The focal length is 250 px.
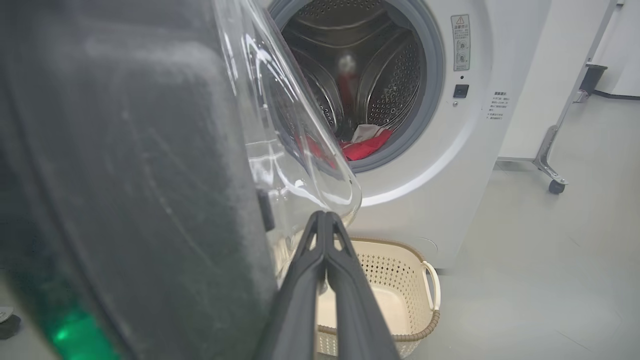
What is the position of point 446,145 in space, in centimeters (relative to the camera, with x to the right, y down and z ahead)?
(24.2, -9.5, 46.5)

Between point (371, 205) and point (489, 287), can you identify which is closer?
point (371, 205)

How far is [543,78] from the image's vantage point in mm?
907

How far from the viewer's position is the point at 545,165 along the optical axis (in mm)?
1082

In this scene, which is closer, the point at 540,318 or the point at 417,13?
the point at 417,13

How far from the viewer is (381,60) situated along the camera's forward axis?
695mm

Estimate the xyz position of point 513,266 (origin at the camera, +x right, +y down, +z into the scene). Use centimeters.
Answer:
(55.7, 20.6, 69.2)

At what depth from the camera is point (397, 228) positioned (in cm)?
57.6

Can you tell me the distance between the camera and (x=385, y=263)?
598mm

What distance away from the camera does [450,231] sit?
570 millimetres

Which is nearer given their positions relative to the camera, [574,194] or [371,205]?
[371,205]

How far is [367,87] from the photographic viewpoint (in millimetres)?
741

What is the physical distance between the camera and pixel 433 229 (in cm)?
57.0

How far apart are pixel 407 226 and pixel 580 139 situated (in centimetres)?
180.8

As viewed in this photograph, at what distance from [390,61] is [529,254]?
71.8 cm

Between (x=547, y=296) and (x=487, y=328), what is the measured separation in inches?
8.66

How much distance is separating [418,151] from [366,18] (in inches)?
16.47

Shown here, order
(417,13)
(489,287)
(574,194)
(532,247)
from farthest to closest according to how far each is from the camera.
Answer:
(574,194), (532,247), (489,287), (417,13)

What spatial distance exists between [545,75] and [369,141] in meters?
0.906

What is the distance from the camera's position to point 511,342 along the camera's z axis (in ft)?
1.694

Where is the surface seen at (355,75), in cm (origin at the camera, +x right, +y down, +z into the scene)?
(10.4, -35.9, 72.7)

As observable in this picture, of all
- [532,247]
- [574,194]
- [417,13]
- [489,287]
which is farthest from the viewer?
[574,194]

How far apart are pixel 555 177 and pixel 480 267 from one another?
68.9cm
